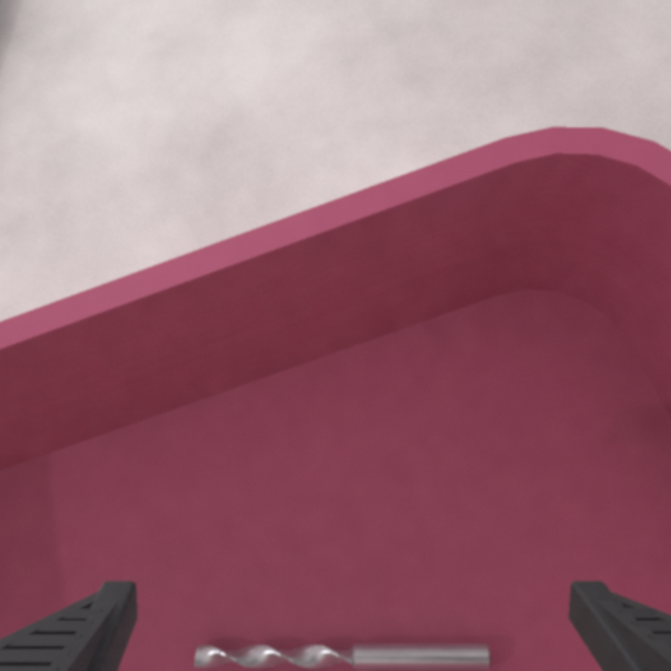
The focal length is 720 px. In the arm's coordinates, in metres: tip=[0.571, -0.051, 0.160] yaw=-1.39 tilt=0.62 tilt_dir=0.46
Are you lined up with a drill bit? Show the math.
Drill bit: pixel (354, 656)
Spot straight below the gripper: (388, 618)
Offset right in the image ≈ -0.009 m
Offset up in the image ≈ -0.010 m
Image right, in the arm's axes = (cos(yaw), sin(yaw)) = (cos(-1.39), sin(-1.39)) = (0.180, -0.984)
Image up, in the arm's axes = (-sin(yaw), cos(yaw)) = (0.984, 0.180)
Move = offset right × image right + offset up × image up = -0.009 × (0.180, -0.984) + (-0.010) × (0.984, 0.180) = (-0.011, 0.007) m
Goal = tip + move = (0.571, -0.051) + (-0.011, 0.007) = (0.560, -0.044) m
Length of the move = √((-0.011)² + 0.007²) = 0.013 m
Lined up (within 0.02 m)? 0.013 < 0.02, so yes
